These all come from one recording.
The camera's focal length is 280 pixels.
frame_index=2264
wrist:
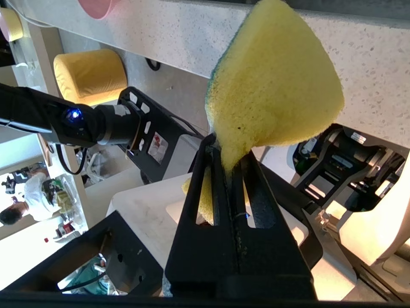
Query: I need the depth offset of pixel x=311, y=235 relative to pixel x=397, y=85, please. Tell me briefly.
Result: Relative to pixel x=397, y=85, pixel x=311, y=235 is further back by 0.168 m.
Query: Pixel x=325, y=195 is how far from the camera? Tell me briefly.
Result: The estimated depth of pixel x=325, y=195 from the camera is 0.900 m.
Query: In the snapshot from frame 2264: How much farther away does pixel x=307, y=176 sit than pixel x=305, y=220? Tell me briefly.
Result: Pixel x=307, y=176 is more remote from the camera than pixel x=305, y=220 by 0.539 m.
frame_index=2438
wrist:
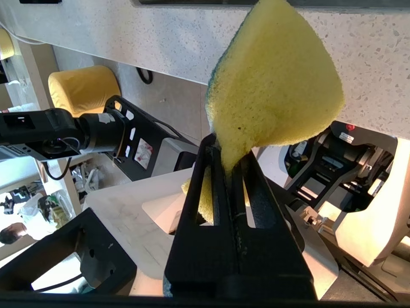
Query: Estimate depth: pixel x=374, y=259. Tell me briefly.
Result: Seen from the camera, pixel x=374, y=259 lies at a depth of 0.994 m.
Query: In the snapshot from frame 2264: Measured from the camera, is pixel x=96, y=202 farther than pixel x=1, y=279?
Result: no
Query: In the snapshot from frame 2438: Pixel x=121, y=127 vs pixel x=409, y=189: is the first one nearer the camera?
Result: yes
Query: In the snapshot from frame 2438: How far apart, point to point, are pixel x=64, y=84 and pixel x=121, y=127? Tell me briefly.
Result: As the crow flies, pixel x=64, y=84 to pixel x=121, y=127 is 1.729 m.
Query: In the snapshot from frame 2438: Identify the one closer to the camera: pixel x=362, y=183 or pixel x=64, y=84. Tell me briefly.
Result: Weighing pixel x=362, y=183 against pixel x=64, y=84 for camera distance, the nearer is pixel x=362, y=183.
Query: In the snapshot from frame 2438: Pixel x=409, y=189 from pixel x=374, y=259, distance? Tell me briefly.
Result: Pixel x=409, y=189 and pixel x=374, y=259 sit about 0.315 m from each other.
